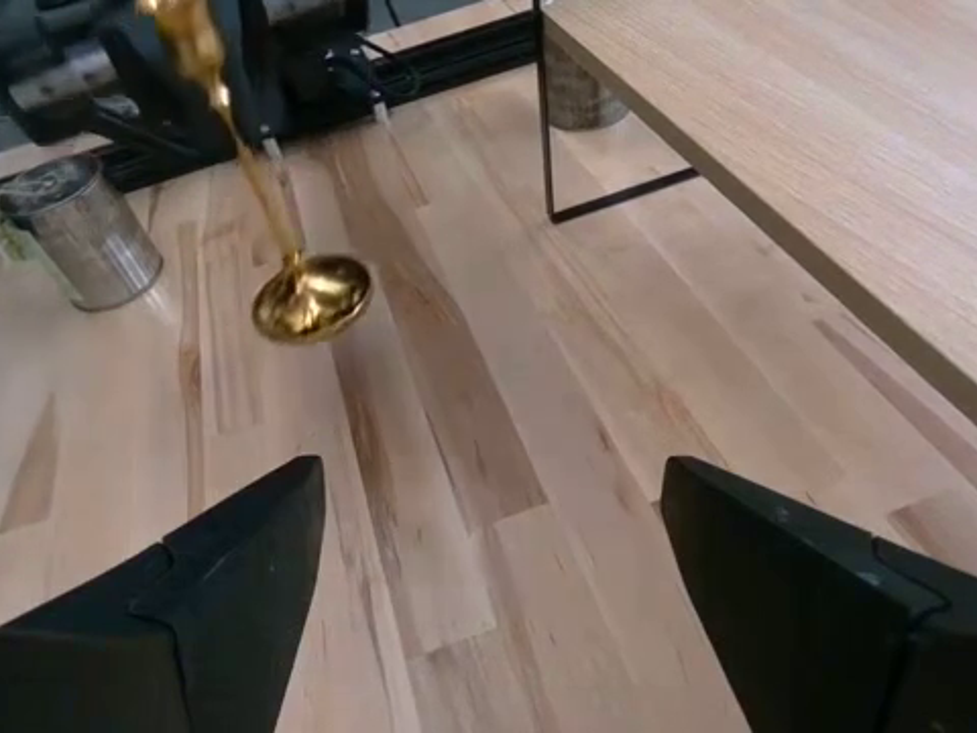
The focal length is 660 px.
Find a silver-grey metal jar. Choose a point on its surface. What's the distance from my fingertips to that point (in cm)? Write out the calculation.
Where the fingertips would meet: pixel (509, 481), depth ≈ 10.9 cm
Silver-grey metal jar: pixel (58, 202), depth ≈ 45.5 cm
Forward = object depth - fingertip depth = 45.5 - 10.9 = 34.6 cm
Right of the fingertips ≈ -28.0 cm
Down from the fingertips ≈ -13.4 cm
Total distance = sqrt(forward^2 + right^2 + down^2) = sqrt(34.6^2 + (-28.0)^2 + (-13.4)^2) = 46.5 cm
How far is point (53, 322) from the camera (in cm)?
51.5
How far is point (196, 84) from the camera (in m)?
0.296
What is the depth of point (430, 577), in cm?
32.0
